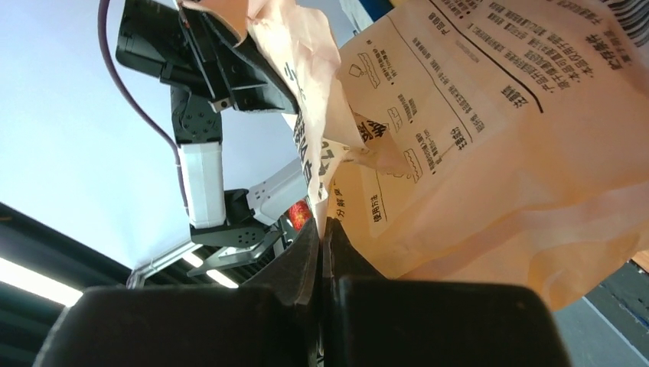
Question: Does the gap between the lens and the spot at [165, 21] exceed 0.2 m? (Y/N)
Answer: Y

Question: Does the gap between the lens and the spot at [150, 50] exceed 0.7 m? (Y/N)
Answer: N

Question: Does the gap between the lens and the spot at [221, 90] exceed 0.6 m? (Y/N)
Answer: N

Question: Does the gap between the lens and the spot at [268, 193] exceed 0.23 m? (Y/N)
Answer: Y

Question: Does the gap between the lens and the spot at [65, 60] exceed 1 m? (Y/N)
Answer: N

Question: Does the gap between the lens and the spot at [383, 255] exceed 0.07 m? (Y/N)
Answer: Y

